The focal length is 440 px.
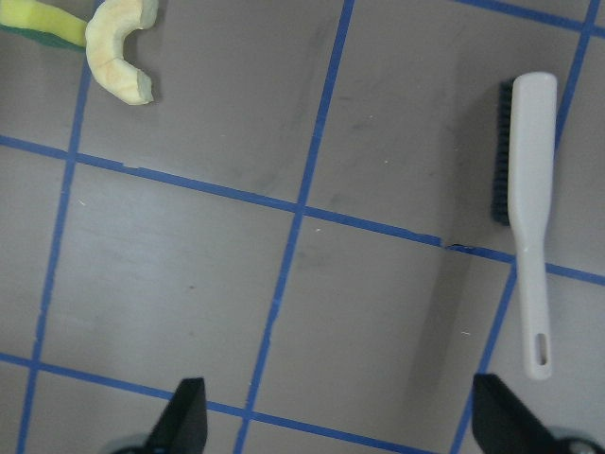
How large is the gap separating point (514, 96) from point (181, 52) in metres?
0.326

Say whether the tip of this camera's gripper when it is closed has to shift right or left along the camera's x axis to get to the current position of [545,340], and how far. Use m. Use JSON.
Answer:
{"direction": "right", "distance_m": 0.203}

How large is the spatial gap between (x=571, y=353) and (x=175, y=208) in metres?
0.459

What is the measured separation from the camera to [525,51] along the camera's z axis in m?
0.436

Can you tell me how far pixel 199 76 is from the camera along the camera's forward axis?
0.443 meters

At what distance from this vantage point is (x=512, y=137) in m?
0.405

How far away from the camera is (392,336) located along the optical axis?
0.478m

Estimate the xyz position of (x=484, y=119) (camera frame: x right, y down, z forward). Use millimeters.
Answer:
(180, -107, 446)

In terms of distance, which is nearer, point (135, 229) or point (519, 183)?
point (519, 183)

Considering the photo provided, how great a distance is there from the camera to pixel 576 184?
45.4 centimetres

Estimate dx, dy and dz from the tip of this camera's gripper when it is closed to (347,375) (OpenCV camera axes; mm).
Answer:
(33, 109, 326)

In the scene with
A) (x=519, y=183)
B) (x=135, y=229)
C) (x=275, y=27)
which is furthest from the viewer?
(x=135, y=229)

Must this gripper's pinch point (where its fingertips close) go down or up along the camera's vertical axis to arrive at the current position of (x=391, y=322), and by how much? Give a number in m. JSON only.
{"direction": "down", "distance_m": 0.047}

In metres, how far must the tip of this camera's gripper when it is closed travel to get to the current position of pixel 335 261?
0.309

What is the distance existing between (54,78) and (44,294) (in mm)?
229

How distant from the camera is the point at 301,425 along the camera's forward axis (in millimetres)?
493

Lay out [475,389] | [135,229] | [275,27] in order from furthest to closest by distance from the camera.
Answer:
[135,229] → [275,27] → [475,389]

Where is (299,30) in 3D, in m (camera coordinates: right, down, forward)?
(-0.009, -0.193, 0.436)

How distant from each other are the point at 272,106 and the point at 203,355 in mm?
279

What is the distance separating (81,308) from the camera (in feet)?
1.565

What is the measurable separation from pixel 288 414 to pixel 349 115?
0.335 meters

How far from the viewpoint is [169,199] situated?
460 mm

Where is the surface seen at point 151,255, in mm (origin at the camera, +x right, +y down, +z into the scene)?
(-168, 34, 468)

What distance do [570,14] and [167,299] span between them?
50.6cm

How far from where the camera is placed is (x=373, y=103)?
0.445 metres

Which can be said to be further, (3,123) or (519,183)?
(3,123)

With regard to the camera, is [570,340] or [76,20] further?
[570,340]
